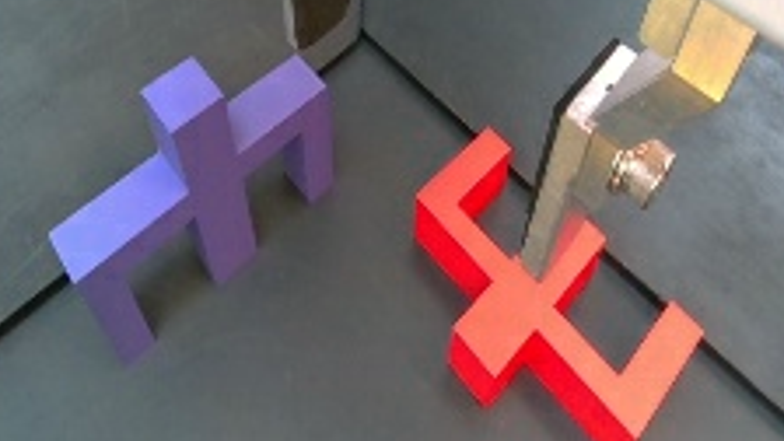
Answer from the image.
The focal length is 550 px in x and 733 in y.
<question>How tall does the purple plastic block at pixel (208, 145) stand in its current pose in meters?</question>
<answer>approximately 0.100 meters</answer>
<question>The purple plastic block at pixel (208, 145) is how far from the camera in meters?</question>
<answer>approximately 0.280 meters</answer>
